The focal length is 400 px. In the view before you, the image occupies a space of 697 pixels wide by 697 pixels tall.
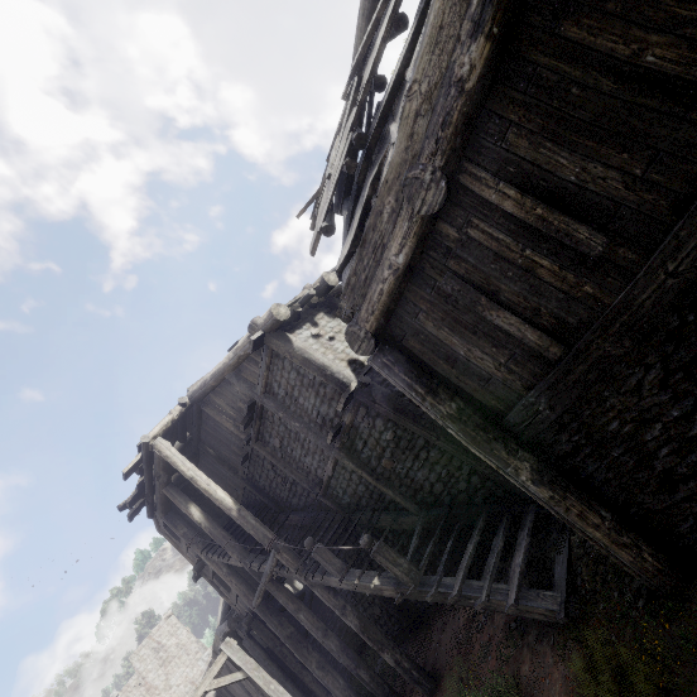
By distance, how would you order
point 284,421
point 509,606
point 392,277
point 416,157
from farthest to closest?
point 284,421 → point 509,606 → point 392,277 → point 416,157

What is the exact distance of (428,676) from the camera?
10.4 metres

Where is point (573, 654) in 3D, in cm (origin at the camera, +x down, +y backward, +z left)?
(426, -602, -313)

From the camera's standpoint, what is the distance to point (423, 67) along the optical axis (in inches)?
161

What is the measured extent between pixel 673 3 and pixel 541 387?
3.65 meters

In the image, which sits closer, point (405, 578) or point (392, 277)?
point (392, 277)

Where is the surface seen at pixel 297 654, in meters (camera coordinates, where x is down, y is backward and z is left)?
(10.28, -13.99, 1.76)

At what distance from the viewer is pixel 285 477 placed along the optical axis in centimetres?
1385

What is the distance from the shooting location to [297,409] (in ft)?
38.4

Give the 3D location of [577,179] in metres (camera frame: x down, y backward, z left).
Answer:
(-1.61, -3.91, -2.18)

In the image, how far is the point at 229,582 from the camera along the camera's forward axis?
1480 centimetres

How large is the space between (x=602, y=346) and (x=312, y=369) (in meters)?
6.89

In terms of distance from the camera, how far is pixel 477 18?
357cm

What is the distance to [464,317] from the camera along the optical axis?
5.24m

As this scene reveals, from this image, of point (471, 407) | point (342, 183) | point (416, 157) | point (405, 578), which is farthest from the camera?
point (342, 183)

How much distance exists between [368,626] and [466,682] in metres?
2.65

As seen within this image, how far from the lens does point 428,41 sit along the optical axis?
396 cm

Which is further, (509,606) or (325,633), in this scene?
(325,633)

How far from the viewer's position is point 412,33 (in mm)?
4770

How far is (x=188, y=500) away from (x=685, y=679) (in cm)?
1343

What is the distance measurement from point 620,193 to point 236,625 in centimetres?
1904

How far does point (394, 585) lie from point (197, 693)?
505 centimetres

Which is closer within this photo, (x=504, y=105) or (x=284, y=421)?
(x=504, y=105)
